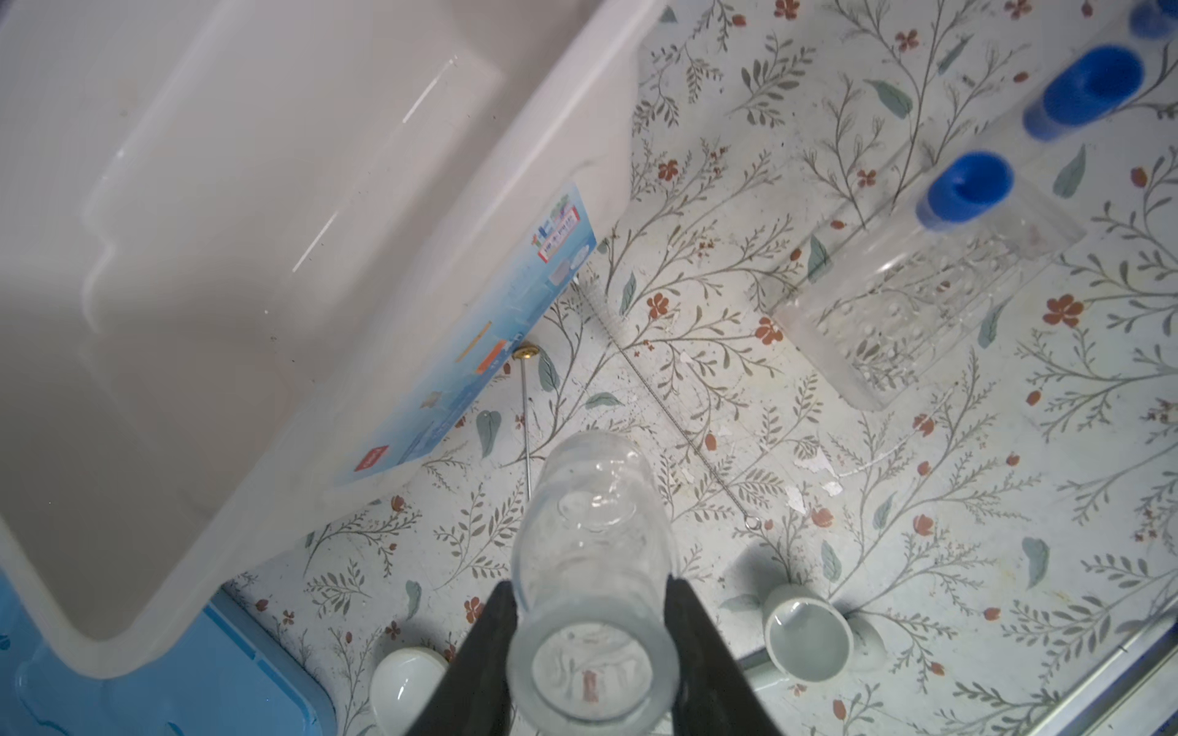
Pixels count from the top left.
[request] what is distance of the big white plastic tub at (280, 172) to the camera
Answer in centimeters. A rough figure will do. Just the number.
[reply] 27
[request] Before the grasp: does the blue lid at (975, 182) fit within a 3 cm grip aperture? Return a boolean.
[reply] true
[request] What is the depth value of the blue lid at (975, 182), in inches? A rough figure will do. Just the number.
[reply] 4
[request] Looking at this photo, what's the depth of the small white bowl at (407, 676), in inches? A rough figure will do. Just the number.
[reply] 12
